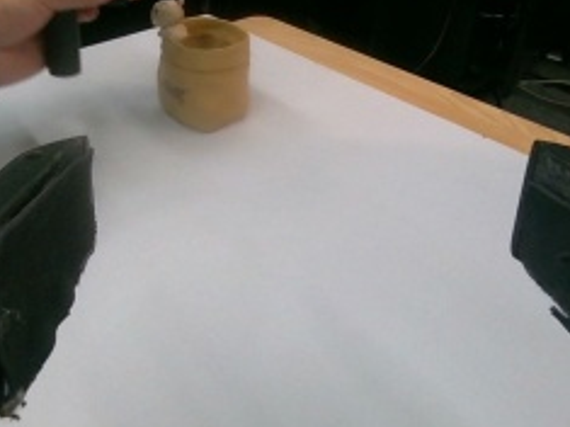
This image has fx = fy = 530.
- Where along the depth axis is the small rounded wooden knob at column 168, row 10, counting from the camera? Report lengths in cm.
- 42.9 centimeters.
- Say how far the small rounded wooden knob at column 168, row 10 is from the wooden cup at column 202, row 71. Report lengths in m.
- Looks like 0.058 meters.
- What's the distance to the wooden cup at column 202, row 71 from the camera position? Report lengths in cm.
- 42.3 centimeters or so.
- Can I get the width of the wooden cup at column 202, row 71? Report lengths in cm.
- 7.5 centimeters, roughly.
